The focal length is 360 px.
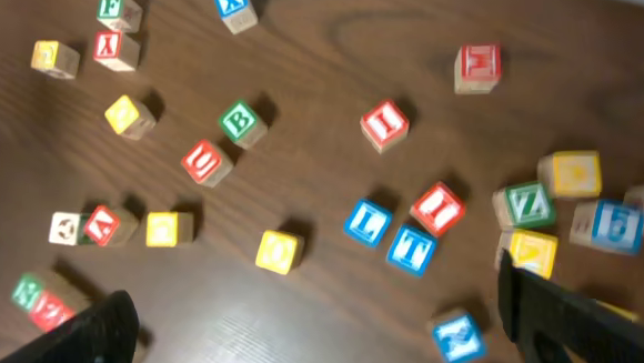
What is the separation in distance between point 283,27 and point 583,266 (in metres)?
0.34

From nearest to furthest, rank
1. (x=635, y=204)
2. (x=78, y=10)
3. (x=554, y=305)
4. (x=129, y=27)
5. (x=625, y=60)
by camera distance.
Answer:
(x=554, y=305) → (x=635, y=204) → (x=625, y=60) → (x=129, y=27) → (x=78, y=10)

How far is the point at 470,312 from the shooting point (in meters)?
0.30

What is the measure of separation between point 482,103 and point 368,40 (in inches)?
4.71

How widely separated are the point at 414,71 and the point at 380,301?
0.683 ft

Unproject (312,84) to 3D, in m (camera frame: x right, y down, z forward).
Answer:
(-0.009, -0.093, 0.347)

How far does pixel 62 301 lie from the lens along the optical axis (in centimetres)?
33.8

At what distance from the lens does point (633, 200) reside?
0.28 metres

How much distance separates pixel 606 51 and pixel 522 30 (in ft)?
0.22

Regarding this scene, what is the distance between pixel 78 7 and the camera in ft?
1.34

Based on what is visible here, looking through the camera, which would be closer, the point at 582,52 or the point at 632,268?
the point at 632,268

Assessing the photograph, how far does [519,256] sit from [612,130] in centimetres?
13.6

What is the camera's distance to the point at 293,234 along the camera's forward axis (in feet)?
1.07

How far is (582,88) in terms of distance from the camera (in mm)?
307

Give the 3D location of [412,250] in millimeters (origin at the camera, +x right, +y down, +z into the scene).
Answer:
(70, 54, 285)

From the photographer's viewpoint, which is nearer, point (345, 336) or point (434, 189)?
point (434, 189)

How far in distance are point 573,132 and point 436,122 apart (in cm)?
10.9

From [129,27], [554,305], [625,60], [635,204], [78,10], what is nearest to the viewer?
[554,305]

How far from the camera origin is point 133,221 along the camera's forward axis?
13.98 inches

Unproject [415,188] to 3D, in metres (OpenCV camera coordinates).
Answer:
(0.082, 0.006, 0.320)

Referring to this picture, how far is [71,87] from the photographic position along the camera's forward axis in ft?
1.30

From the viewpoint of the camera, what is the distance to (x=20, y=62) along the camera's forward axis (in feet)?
1.36
